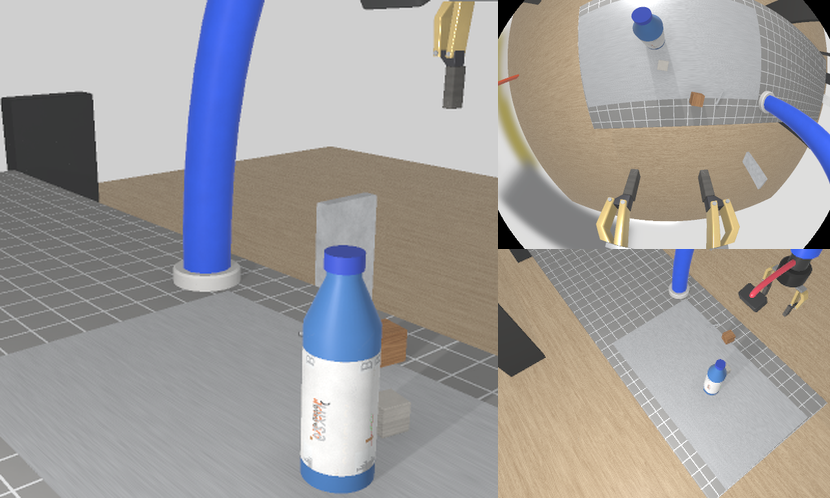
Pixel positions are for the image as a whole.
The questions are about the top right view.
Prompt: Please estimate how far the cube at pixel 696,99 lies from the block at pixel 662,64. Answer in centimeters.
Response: Best guess: 13.5 cm.

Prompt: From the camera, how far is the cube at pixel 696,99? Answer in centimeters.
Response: Maybe 31.8 cm.

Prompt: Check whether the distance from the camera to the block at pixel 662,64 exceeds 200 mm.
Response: yes

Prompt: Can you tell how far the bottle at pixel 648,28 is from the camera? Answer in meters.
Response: Around 0.146 m.

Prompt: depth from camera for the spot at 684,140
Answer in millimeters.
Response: I'd say 1443 mm.

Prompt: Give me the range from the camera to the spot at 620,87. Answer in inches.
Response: The spot at 620,87 sits about 13.5 in away.

